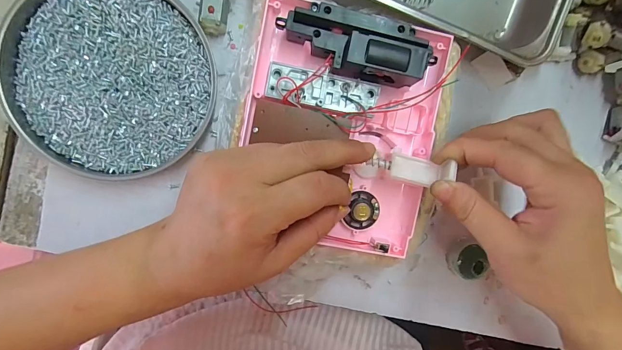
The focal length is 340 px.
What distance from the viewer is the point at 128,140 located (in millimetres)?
255

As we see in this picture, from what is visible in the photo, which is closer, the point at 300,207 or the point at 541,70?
the point at 300,207

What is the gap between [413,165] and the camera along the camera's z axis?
0.225 meters

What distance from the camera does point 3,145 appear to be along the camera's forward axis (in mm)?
259

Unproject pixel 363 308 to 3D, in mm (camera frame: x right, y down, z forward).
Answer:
(46, 116, 293)

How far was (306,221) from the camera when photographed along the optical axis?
215mm

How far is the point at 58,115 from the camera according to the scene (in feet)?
0.811

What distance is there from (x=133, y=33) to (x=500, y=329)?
0.389 m

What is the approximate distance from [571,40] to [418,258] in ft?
0.708

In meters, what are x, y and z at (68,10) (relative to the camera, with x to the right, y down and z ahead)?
(-0.163, -0.110, 0.244)

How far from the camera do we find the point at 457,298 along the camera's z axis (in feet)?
0.975

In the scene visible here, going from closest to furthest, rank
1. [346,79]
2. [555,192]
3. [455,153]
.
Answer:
[555,192]
[455,153]
[346,79]

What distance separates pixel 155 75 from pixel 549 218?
0.893 feet

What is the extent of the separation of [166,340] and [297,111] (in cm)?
23.3

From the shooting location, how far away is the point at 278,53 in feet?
0.805

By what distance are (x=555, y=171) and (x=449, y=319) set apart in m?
0.184

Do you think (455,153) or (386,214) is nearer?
(455,153)

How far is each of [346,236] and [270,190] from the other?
9.6 centimetres

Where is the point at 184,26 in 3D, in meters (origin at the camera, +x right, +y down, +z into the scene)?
(-0.088, -0.104, 0.250)

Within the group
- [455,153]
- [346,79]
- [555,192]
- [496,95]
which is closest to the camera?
[555,192]

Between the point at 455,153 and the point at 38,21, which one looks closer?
the point at 455,153

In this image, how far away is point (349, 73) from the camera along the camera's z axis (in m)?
0.237

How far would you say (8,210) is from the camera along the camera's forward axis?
0.882 feet
